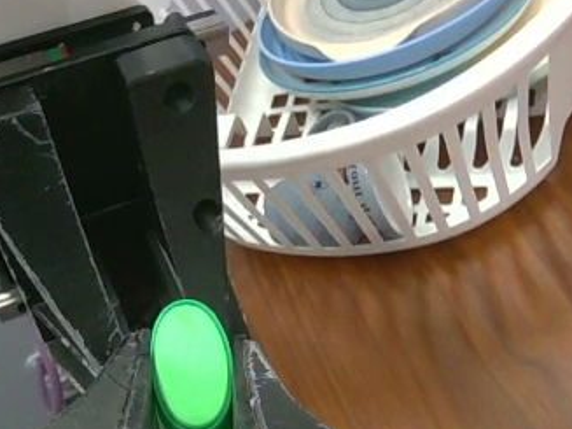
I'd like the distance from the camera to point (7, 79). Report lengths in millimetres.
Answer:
156 mm.
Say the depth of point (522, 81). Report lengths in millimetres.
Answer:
370 mm.
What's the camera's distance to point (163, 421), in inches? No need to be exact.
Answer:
5 in.
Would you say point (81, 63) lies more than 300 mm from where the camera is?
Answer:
No.
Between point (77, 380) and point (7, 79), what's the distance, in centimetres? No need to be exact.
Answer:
10 cm.
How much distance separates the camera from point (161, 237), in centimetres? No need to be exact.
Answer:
18 cm.
